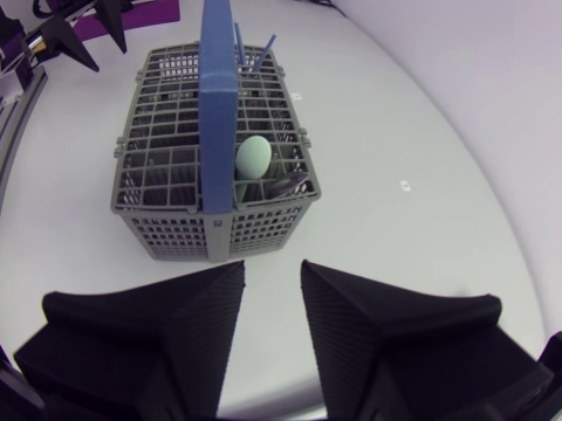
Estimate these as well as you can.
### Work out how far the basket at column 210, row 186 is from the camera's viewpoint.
I'd estimate 14.2 cm.

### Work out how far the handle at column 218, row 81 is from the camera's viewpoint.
I'd estimate 9.6 cm.

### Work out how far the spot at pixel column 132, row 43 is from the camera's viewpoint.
I'd estimate 44.4 cm.

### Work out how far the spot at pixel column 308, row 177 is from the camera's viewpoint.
I'd estimate 19.2 cm.

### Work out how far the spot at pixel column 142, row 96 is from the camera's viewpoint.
I'd estimate 20.4 cm.

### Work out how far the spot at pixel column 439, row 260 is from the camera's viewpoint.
I'd estimate 32.9 cm.

